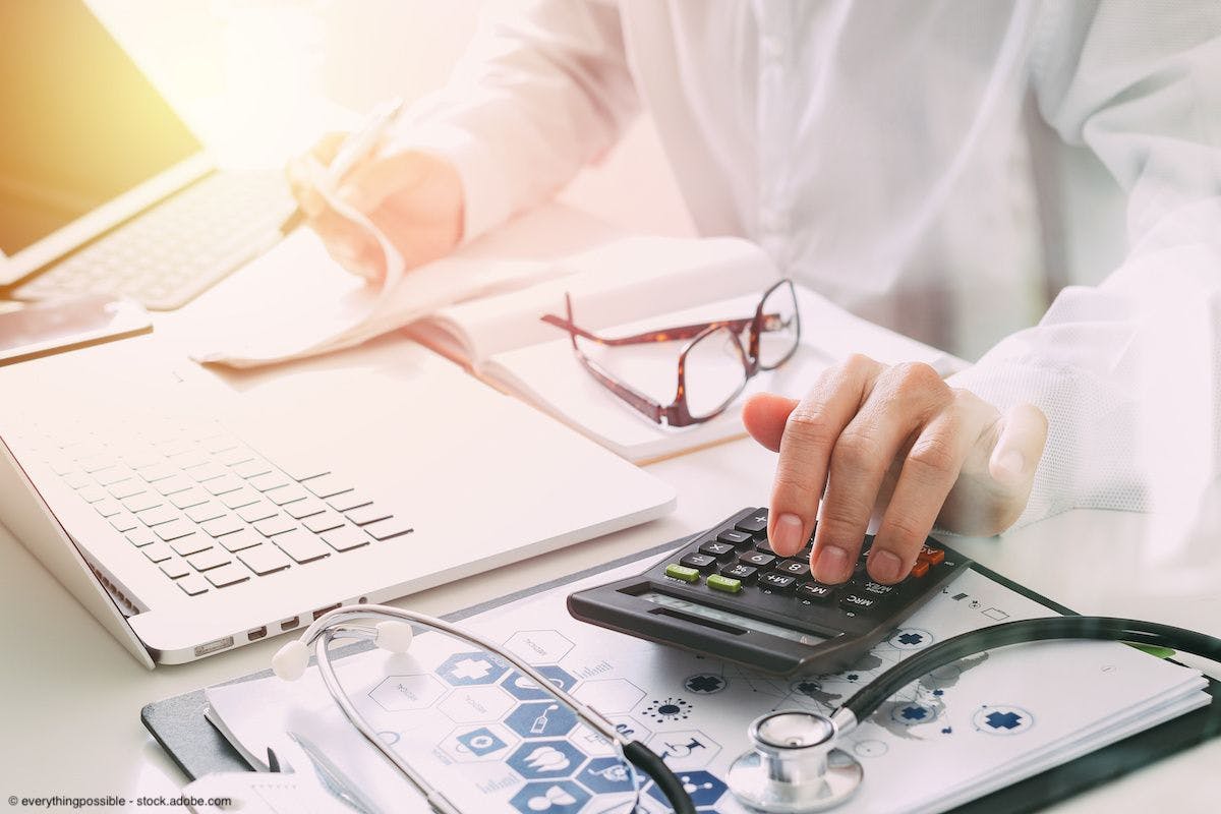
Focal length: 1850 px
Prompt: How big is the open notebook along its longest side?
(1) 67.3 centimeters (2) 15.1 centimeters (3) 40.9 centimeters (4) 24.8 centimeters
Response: (3)

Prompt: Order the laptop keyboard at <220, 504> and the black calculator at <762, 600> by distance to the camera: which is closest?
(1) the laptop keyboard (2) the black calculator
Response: (2)

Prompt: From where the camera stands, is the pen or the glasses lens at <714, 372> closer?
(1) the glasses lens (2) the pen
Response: (1)

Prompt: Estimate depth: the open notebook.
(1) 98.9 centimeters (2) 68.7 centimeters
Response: (1)

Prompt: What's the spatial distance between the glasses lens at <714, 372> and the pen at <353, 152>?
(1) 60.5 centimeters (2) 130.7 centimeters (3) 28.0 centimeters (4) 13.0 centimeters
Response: (3)

